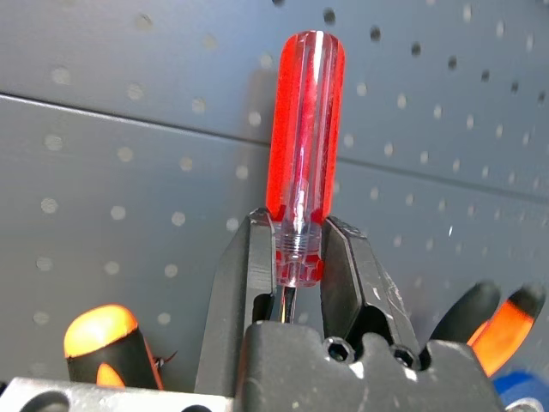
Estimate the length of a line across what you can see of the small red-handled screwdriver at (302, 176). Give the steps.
Real size ≈ 2.2 cm
Endpoints: (268, 173), (334, 179)
Size in the image = sqrt((334 - 268)^2 + (179 - 173)^2) = 66 px
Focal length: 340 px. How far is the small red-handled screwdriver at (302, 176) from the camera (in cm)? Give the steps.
Depth = focal length * real size / size in the image = 340 * 2.2 / 66 = 11.3 cm
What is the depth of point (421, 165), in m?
0.17
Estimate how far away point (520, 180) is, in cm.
19.6
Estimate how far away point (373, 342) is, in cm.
6.1
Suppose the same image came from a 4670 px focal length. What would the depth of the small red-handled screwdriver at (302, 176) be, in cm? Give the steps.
Depth = focal length * real size / size in the image = 4670 * 2.2 / 66 = 155.7 cm
